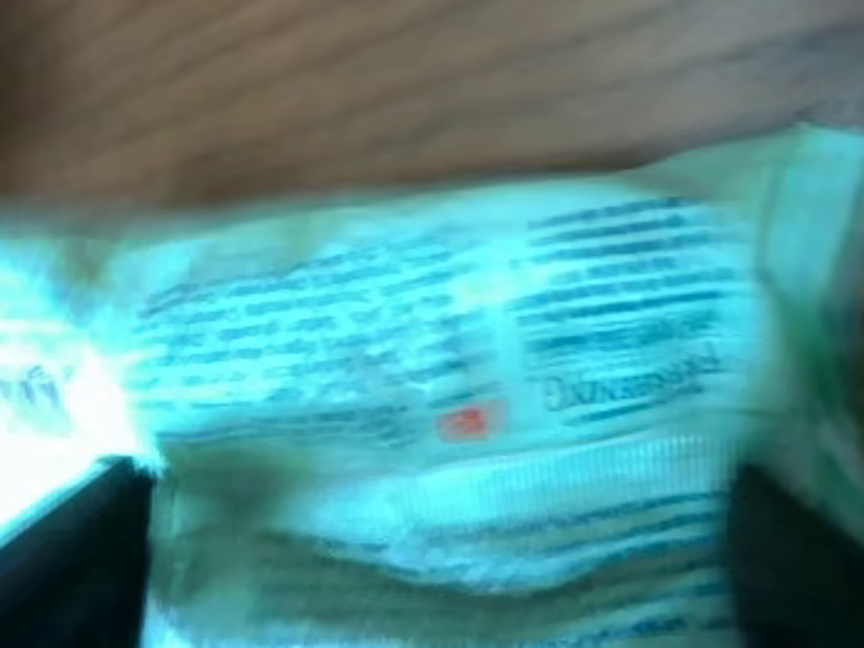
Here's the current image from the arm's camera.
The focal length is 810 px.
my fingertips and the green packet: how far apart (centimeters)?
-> 1.4 centimeters
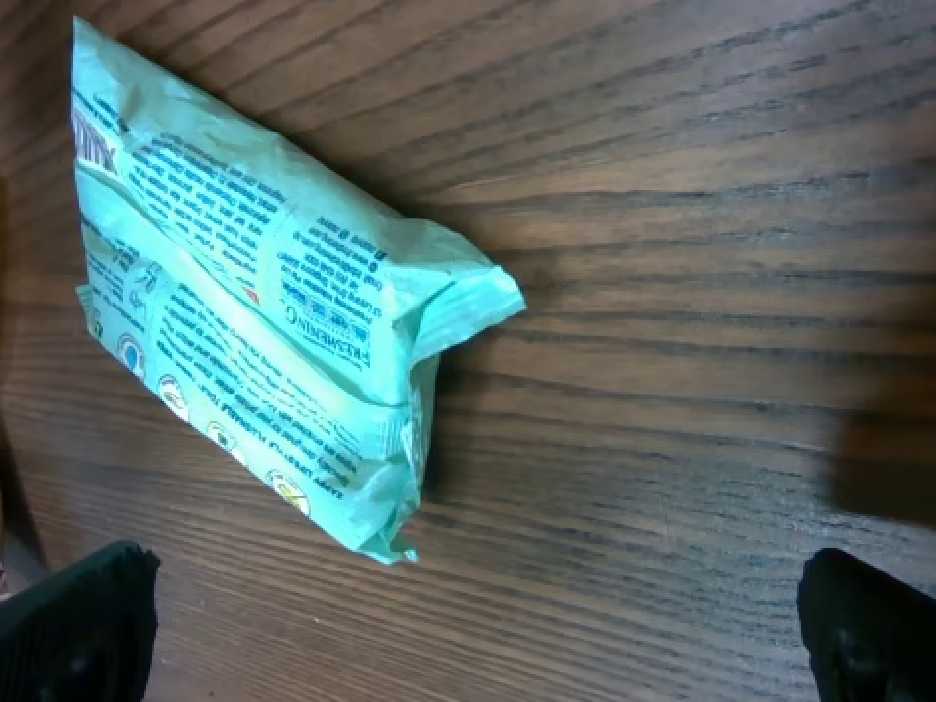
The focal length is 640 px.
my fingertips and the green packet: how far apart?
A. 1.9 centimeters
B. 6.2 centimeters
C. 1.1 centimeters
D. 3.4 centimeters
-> B. 6.2 centimeters
